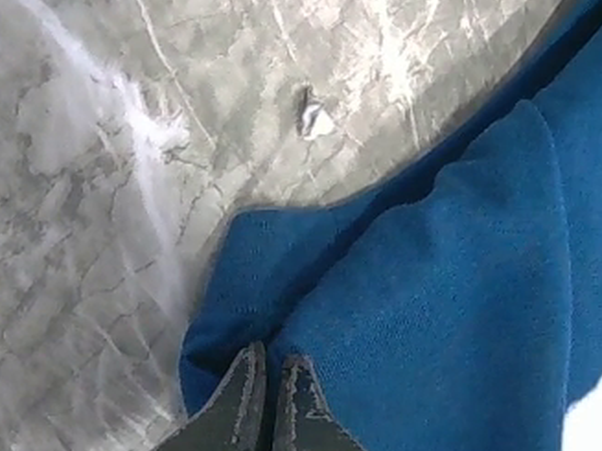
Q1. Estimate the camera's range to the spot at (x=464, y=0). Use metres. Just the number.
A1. 0.190

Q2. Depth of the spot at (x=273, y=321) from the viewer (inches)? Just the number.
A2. 6.3

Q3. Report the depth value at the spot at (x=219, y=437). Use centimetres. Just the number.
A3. 9.5

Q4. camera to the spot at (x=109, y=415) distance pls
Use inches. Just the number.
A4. 6.2

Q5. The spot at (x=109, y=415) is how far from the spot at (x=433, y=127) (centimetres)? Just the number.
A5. 10.8

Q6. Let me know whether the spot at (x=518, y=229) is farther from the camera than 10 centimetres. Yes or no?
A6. yes

